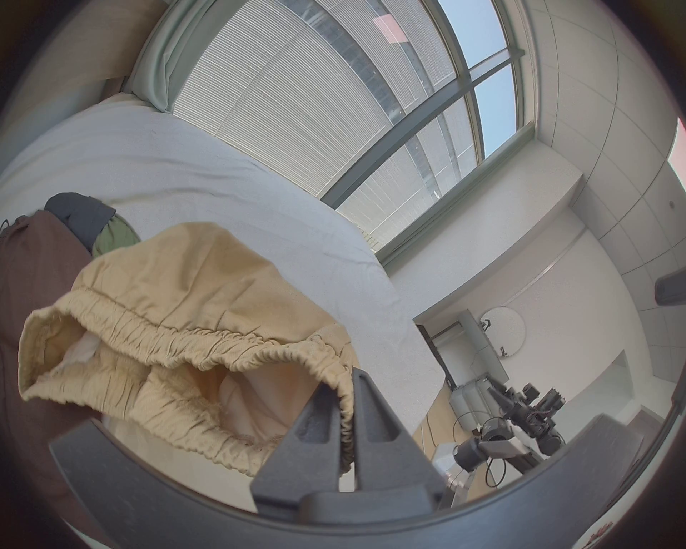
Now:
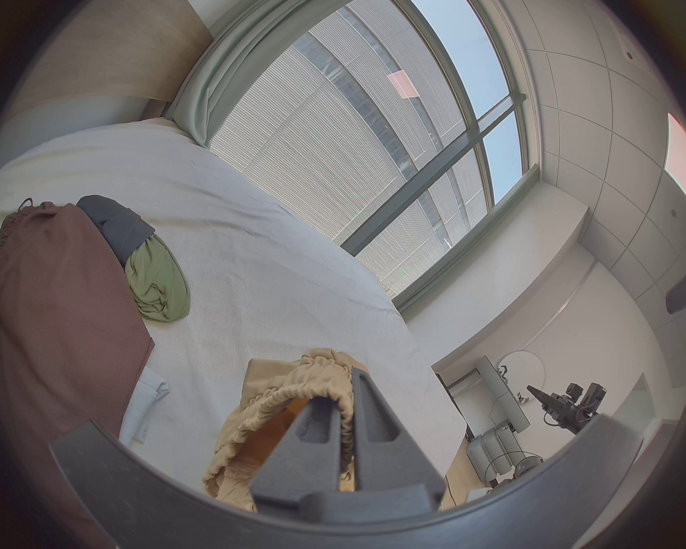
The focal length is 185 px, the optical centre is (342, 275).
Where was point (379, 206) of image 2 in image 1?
[362, 155]
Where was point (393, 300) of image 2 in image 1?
[378, 252]
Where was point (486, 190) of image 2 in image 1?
[477, 142]
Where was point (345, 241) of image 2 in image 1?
[326, 192]
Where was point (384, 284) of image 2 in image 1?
[371, 236]
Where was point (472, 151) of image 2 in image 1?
[462, 100]
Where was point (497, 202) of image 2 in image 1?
[488, 155]
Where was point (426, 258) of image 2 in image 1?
[413, 210]
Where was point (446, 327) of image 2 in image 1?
[431, 279]
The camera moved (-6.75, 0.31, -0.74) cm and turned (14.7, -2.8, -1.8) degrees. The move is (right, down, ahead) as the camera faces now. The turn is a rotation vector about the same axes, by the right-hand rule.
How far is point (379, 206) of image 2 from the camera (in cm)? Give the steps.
Same point in image 1: (362, 155)
Lens distortion: too large to triangulate
Estimated depth ≈ 151.0 cm
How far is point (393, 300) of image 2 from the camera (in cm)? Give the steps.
Same point in image 1: (378, 252)
Lens distortion: small
Without the rotation = (378, 252) rotated by (-14.7, 2.8, 1.8) degrees = (388, 301)
Parallax in x = 388 − 393 = -5 px, too small to triangulate
Estimated depth ≈ 211.0 cm
